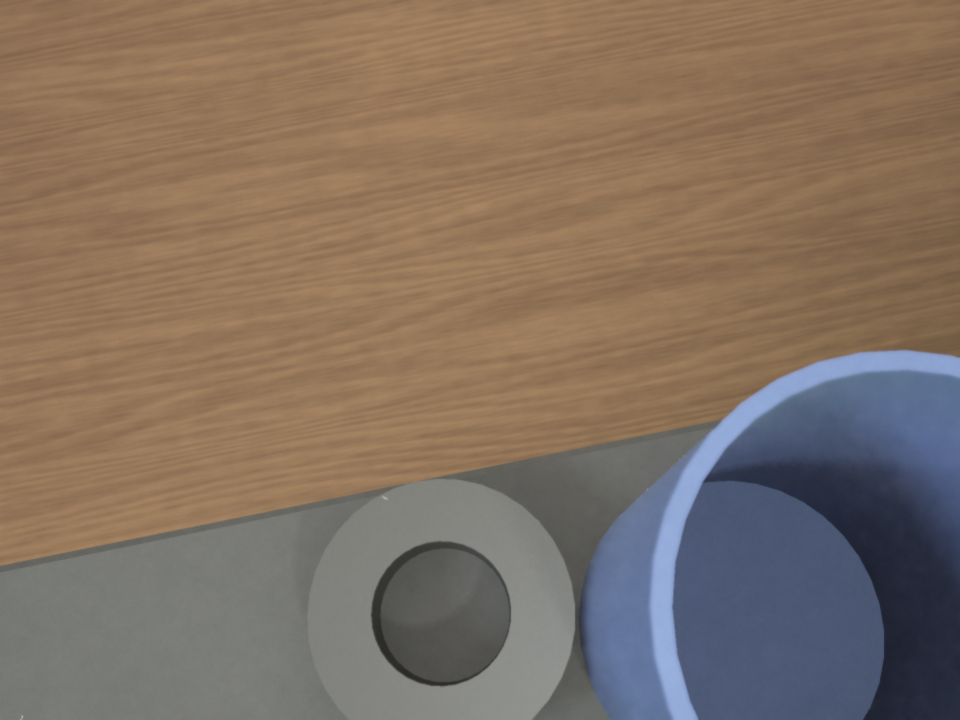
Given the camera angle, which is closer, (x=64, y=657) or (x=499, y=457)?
(x=64, y=657)

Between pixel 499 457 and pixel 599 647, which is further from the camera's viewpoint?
pixel 499 457

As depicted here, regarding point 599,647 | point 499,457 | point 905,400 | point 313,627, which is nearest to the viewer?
point 905,400

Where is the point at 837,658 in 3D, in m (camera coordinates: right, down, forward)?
(0.086, 0.071, 0.223)

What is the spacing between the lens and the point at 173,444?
103.8 cm

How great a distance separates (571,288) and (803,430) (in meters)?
0.92

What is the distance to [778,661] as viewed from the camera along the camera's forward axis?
22.3 centimetres

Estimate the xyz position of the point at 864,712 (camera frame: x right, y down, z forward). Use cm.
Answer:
(9.1, 8.3, 21.9)

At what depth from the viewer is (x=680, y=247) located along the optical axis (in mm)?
1099

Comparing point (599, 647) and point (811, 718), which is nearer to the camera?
point (599, 647)

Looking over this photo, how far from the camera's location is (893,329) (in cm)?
106.8

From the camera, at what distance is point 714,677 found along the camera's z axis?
0.22 metres

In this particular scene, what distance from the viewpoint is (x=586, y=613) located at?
0.697 feet

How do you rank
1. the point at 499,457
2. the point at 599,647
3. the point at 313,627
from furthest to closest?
the point at 499,457 → the point at 313,627 → the point at 599,647

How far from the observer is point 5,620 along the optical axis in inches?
9.10

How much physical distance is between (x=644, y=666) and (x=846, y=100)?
1.16 meters

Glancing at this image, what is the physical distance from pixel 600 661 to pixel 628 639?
47 mm

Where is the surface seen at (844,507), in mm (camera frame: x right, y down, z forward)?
(85, 35, 218)

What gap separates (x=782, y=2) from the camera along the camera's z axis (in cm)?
119.4

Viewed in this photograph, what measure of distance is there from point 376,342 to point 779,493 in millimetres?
860

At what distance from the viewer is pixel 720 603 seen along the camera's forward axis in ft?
0.74

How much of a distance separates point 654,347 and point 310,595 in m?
0.89

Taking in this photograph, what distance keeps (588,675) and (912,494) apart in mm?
87
